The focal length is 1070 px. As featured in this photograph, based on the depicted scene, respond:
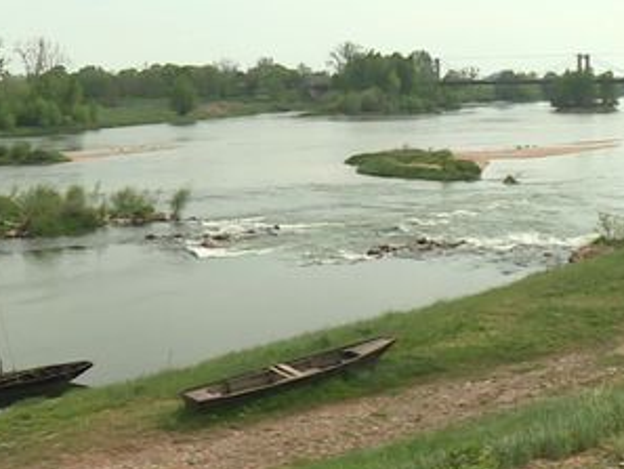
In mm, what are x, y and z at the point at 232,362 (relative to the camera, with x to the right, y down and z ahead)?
(-1828, 2926, 24372)

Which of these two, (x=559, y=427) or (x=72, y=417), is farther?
(x=72, y=417)

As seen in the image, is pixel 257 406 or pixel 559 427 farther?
pixel 257 406

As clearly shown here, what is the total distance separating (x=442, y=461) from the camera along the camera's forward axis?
36.4 ft

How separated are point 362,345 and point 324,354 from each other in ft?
2.77

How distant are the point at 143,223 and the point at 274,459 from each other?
1550 inches

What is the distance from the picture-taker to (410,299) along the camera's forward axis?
1410 inches

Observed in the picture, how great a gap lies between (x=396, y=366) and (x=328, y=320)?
10.9 m

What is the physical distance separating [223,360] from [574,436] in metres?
13.7

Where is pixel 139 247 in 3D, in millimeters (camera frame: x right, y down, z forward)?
(-7937, 587, 48797)

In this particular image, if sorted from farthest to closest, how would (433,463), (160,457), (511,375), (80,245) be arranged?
(80,245) → (511,375) → (160,457) → (433,463)

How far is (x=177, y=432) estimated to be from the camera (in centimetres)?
1912

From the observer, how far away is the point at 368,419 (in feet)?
62.0

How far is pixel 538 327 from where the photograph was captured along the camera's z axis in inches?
937

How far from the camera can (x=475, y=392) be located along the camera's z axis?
2000cm

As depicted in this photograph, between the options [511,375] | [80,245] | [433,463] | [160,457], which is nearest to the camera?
[433,463]

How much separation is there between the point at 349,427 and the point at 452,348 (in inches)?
197

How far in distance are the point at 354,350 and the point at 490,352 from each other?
2.82 m

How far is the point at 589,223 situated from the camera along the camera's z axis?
172 feet

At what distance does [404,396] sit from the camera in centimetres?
2048

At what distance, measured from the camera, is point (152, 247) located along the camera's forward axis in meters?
48.7

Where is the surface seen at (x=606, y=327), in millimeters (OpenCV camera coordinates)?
(6368, 2005, 23785)

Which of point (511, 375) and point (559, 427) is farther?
point (511, 375)
